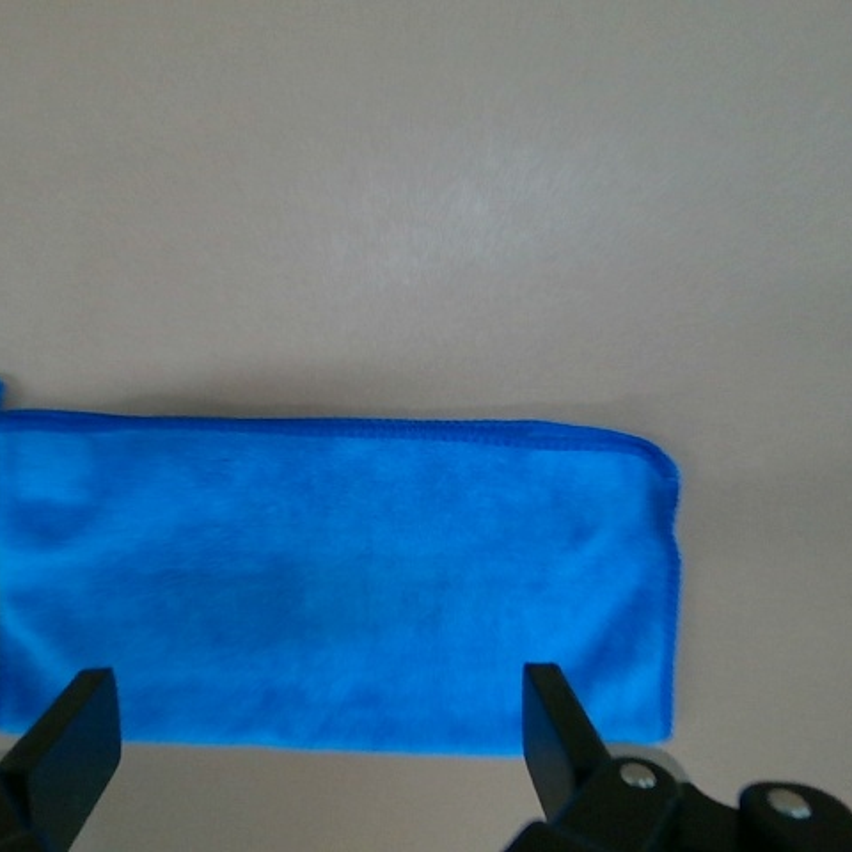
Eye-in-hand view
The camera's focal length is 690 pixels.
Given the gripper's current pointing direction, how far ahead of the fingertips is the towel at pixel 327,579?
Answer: about 5.0in
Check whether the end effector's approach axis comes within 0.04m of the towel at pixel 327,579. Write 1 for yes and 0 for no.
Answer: 1
